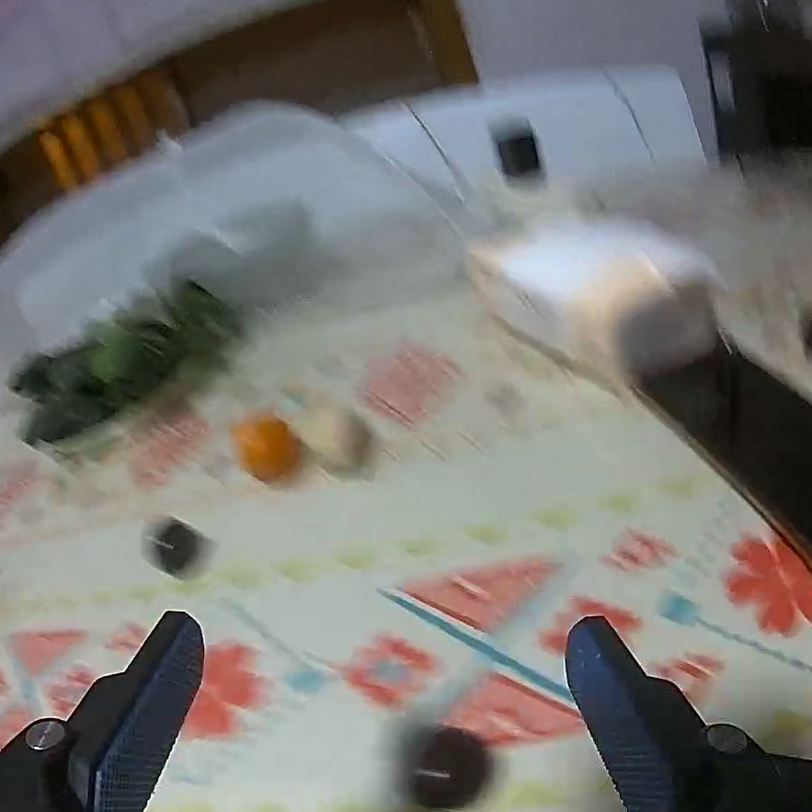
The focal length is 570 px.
- width (the small orange at (265, 441)): 3.4 cm
- camera range to the dark round fruit at (449, 760): 15.8 cm
